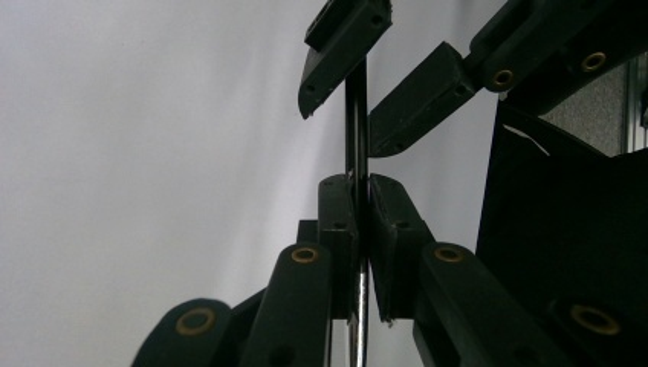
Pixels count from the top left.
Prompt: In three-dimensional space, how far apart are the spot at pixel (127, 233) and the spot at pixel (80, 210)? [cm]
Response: 2.4 centimeters

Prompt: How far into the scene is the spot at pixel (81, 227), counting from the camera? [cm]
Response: 14.8 centimeters

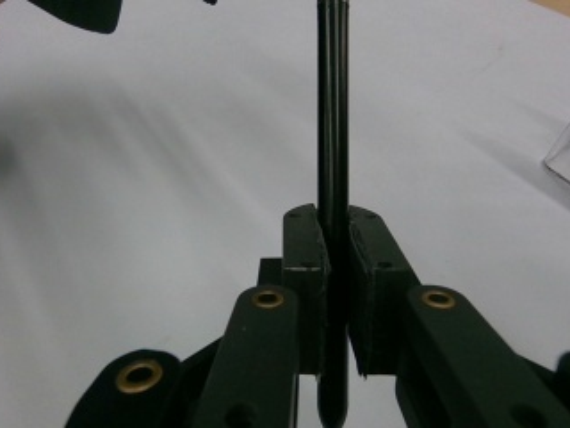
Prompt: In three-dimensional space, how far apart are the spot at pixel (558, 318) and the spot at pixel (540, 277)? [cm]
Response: 2.1 centimeters

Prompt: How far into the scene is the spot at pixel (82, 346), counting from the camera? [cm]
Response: 16.9 centimeters

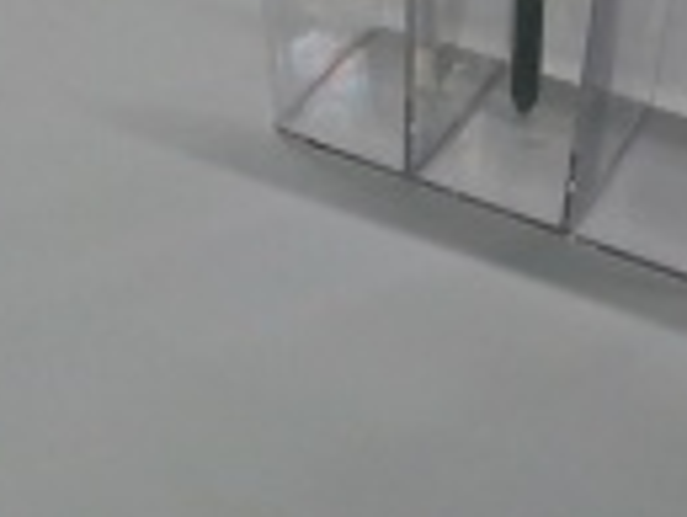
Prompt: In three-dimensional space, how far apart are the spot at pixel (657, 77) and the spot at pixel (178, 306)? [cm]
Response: 11.5 centimeters

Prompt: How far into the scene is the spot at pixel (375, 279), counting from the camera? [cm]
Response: 26.9 centimeters

